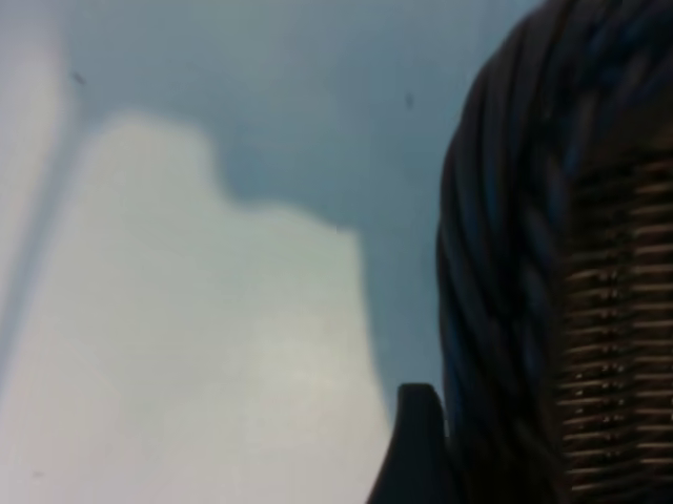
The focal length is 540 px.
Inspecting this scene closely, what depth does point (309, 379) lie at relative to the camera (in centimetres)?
17.7

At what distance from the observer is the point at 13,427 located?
0.586 ft

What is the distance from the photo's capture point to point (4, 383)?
0.565 feet

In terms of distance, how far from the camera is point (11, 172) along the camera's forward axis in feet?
0.51

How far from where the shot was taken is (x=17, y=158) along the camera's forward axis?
0.503 ft

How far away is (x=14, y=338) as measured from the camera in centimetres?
16.6

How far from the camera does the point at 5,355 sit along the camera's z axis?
0.17 metres

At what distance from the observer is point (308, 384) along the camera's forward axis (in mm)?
178

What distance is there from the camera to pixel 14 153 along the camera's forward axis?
153 mm
